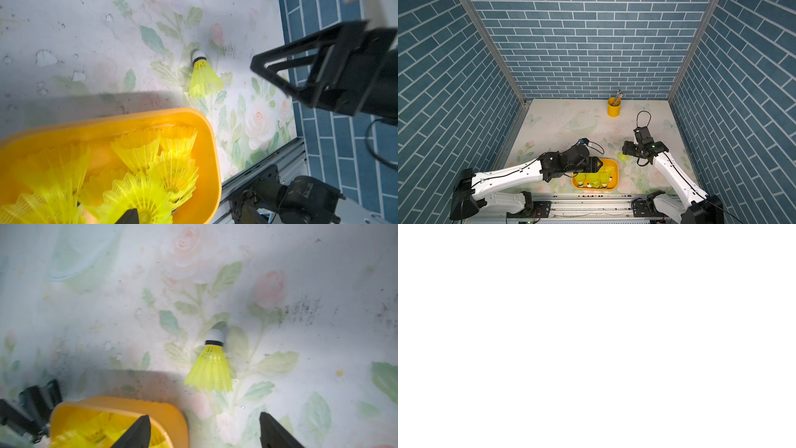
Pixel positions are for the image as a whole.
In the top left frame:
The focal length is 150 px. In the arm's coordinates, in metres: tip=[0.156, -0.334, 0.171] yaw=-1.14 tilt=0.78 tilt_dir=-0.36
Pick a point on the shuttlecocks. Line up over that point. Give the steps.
Shuttlecocks: pixel (140, 191)
Spot straight below the gripper: (140, 174)
Error right in the picture ≈ -0.002 m
Error up in the picture ≈ -0.016 m
Picture right, in the arm's axes = (cos(yaw), sin(yaw)) = (cos(-1.14), sin(-1.14)) = (0.418, -0.909)
Picture up, in the arm's axes = (-sin(yaw), cos(yaw)) = (0.909, 0.418)
Move = error right · picture right + error up · picture up = -0.002 · (0.418, -0.909) + (-0.016) · (0.909, 0.418) = (-0.015, -0.005) m
New position = tip + move = (0.156, -0.334) + (-0.015, -0.005) = (0.141, -0.339) m
Length of the move = √((-0.015)² + (-0.005)²) = 0.016 m
Lined up already (within 0.02 m)? 0.016 < 0.02, so yes
